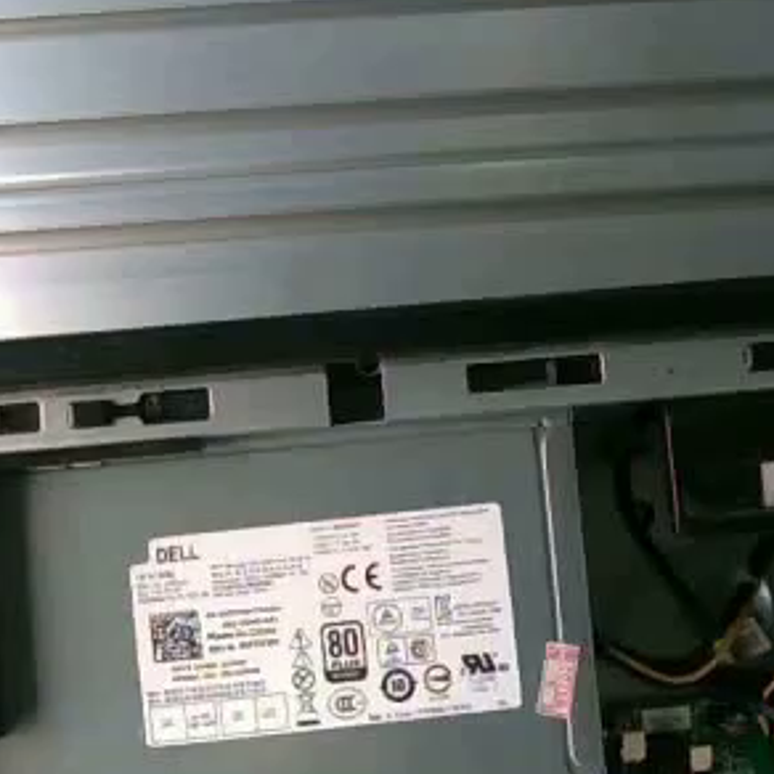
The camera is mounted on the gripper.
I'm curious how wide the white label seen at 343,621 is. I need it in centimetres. 4.2 cm
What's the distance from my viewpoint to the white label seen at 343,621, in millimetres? 216 mm
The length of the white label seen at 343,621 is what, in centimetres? 7.7 cm
